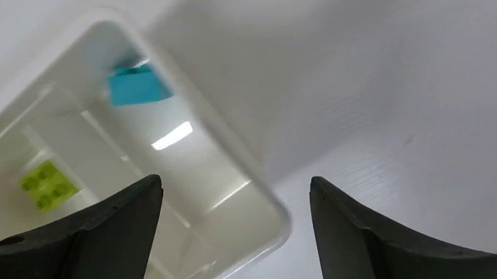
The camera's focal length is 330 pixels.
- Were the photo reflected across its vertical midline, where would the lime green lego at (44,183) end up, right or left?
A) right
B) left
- A
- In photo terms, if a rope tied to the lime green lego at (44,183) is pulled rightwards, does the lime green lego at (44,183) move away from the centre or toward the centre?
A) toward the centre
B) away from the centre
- A
